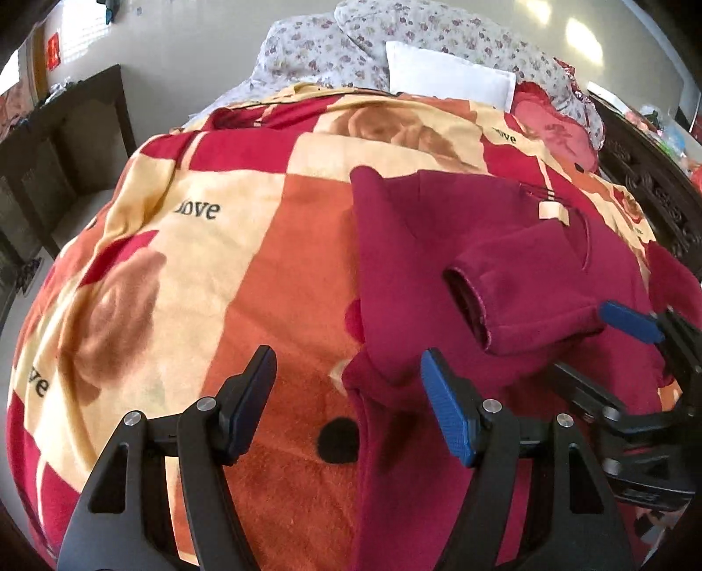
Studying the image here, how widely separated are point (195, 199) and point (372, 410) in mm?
240

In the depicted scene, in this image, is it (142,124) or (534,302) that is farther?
(142,124)

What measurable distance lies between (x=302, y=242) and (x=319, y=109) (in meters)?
0.227

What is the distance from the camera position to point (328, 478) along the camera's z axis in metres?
0.126

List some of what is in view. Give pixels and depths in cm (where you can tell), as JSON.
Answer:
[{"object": "floral quilt", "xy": [316, 53]}, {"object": "cream tag", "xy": [554, 213], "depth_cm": 20.7}, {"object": "rose-patterned blanket", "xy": [246, 246], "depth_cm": 19.9}, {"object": "folded sleeve", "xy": [527, 299], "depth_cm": 16.7}, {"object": "white pillow", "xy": [452, 75], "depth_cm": 54.0}]

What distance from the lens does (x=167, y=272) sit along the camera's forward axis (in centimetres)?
17.0

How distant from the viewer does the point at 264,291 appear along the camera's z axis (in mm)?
182

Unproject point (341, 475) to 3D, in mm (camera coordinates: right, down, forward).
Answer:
(-3, 107, 127)

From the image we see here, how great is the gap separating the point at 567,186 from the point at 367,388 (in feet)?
1.643

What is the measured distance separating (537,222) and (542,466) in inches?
9.41

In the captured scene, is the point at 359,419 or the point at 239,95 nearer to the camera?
the point at 359,419

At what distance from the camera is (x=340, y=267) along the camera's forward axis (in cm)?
20.3

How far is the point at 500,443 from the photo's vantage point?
5.8cm

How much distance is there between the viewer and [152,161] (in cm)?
22.8

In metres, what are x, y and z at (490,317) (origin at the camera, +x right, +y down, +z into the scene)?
(0.094, 0.019, 0.157)

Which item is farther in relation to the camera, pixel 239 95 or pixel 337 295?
pixel 239 95

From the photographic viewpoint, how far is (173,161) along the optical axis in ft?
0.774

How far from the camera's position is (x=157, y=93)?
0.862 metres
